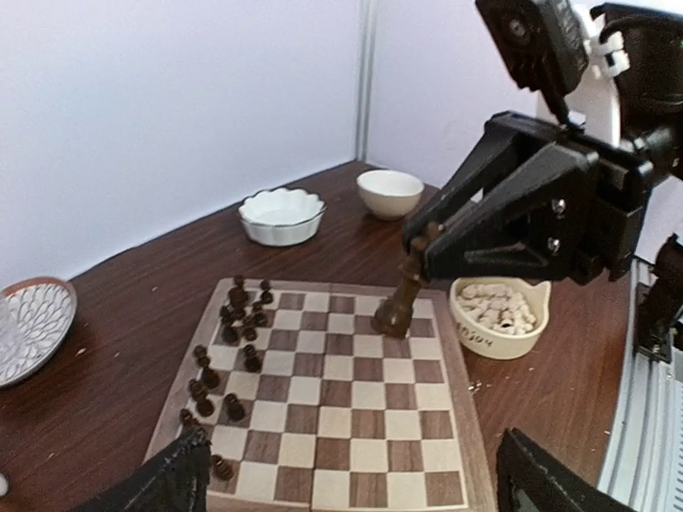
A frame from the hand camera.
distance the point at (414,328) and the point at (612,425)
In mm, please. Close to 259 mm.
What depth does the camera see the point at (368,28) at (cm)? Looks like 76.2 cm.
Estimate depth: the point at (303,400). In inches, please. Roughly 12.0 in from the viewpoint.
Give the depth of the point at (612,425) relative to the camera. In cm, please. Depth: 29.9 cm.
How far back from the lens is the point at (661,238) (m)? Its depth is about 0.552 m.
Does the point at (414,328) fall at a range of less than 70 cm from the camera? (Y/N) Y
